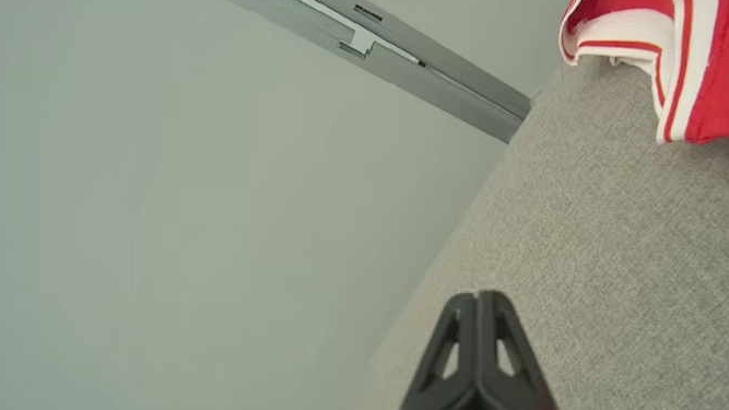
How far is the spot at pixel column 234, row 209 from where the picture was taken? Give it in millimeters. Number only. 714
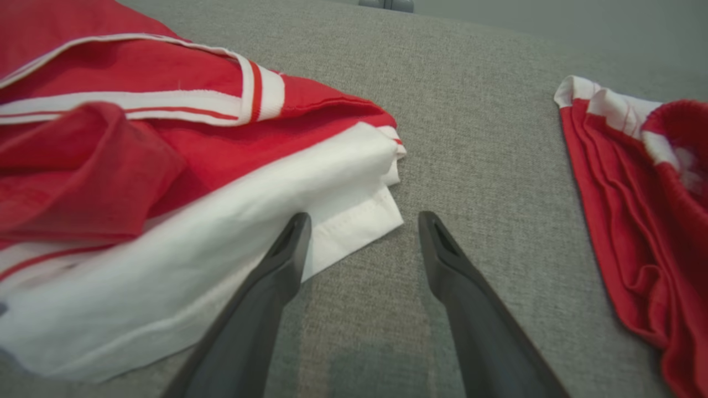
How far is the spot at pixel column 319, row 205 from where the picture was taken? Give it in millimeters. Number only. 101
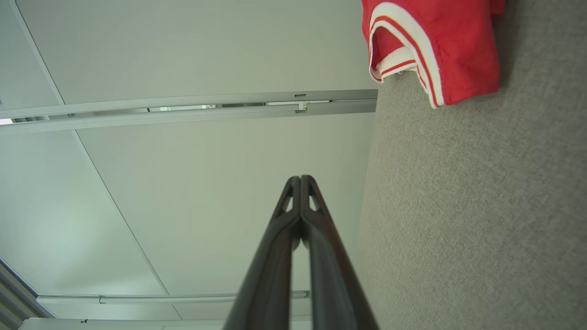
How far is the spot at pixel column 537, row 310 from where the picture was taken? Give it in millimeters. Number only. 102
